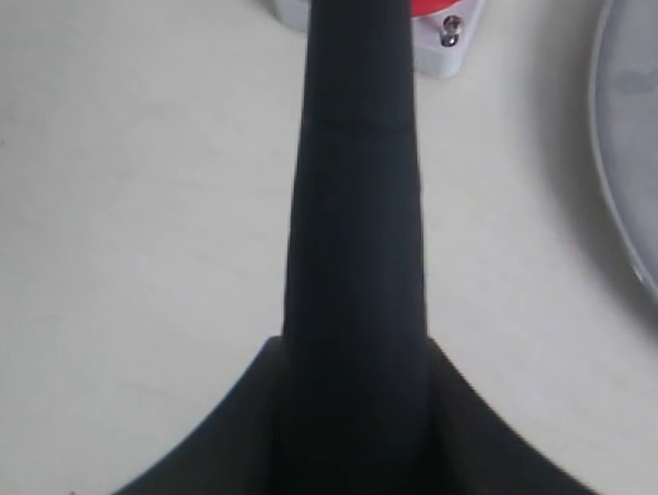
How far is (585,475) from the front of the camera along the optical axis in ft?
0.754

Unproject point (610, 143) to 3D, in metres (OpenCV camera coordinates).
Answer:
(0.113, -0.042, 0.246)

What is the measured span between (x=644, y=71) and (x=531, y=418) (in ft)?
0.487

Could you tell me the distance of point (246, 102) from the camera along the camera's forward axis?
272 mm

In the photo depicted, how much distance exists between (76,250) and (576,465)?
21.3 cm

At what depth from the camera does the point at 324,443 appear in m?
0.080

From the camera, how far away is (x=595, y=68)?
24.8 centimetres

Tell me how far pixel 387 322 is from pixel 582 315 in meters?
0.180

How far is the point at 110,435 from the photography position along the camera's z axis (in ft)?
0.814

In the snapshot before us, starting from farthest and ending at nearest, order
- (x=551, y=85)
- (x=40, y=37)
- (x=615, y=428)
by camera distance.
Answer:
(x=40, y=37)
(x=551, y=85)
(x=615, y=428)

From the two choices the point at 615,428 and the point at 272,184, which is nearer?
the point at 615,428

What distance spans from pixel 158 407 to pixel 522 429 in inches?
5.45

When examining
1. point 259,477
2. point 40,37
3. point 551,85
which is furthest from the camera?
point 40,37

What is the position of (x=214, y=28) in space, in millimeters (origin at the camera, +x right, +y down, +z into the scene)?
(-52, -100, 281)

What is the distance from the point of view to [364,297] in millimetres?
86

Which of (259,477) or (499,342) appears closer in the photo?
(259,477)

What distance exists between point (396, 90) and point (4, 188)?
23.3 cm

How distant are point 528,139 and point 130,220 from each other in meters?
0.171

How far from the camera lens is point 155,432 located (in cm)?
24.7

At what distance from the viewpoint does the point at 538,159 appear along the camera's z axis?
0.837 ft

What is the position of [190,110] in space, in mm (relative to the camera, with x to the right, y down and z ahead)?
(-61, -61, 274)

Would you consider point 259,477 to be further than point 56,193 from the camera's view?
No

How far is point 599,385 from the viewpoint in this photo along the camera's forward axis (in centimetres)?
23.5
